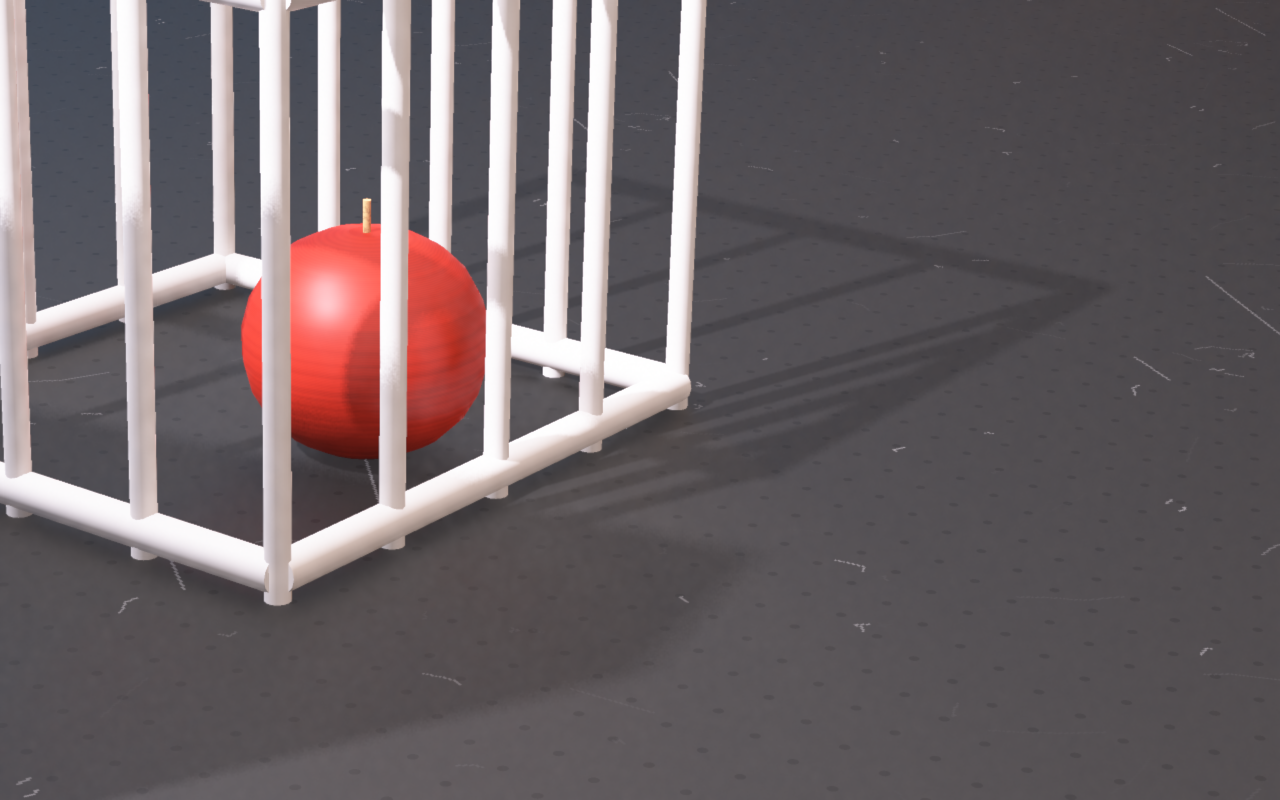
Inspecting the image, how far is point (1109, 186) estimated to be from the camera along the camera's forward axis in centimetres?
121.0

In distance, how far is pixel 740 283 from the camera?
1058 millimetres

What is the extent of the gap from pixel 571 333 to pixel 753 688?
0.289 m

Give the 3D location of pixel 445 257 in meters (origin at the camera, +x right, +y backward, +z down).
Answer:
(-0.060, -0.858, -0.044)

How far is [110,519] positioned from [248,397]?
0.441 feet

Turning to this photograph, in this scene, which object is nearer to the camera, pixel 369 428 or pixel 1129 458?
pixel 369 428

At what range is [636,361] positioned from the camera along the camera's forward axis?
0.930 m

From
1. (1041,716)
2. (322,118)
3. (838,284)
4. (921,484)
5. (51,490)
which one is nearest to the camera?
(1041,716)

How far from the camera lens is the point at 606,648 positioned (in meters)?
0.748

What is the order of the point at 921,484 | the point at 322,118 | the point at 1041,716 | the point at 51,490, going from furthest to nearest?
the point at 322,118
the point at 921,484
the point at 51,490
the point at 1041,716

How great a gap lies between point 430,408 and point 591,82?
11.0 cm

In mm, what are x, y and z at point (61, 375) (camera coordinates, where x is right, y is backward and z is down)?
(-194, -933, -8)

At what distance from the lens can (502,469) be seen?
2.756 ft

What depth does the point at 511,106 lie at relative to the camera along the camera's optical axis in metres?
0.804

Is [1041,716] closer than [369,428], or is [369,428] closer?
[1041,716]

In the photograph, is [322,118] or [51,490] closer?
[51,490]

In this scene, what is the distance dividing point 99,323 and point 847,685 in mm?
355

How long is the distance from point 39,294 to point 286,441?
29.3 cm

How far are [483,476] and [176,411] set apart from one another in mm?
128

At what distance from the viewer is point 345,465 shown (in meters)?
0.866

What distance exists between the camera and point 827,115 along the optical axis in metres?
1.309

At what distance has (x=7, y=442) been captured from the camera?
810mm

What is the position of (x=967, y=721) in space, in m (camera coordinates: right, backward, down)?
(0.084, -0.716, 0.083)
